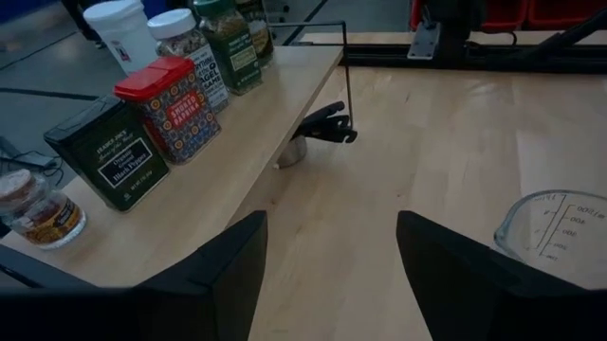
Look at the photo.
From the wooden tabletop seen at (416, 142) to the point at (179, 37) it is 0.364 m.
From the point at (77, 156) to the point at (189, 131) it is 0.094 m.
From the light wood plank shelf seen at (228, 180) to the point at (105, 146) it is 0.100 m.
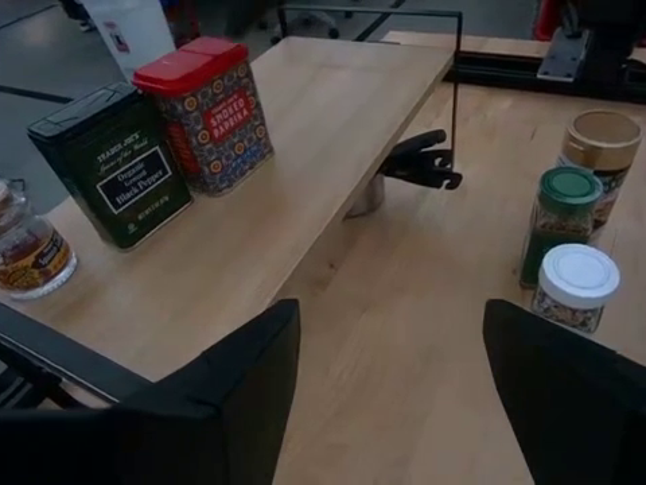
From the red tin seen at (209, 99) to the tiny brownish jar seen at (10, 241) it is 0.134 m.
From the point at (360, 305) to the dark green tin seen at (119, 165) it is 0.233 m.
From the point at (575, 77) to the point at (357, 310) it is 0.476 m.
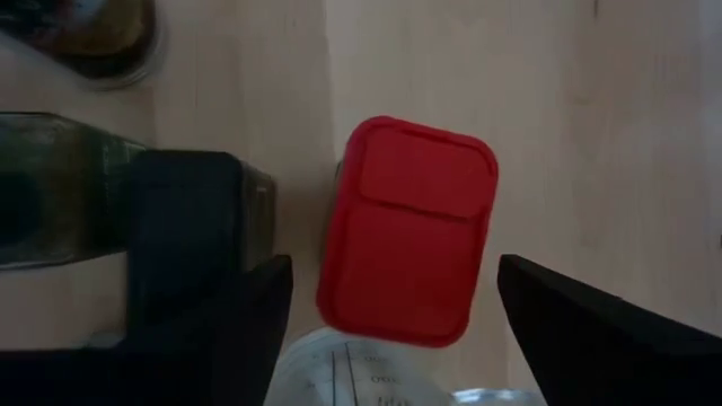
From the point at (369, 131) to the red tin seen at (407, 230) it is 0.032 m.
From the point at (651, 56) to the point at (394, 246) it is 0.211 m.
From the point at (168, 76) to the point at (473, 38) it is 0.158 m.
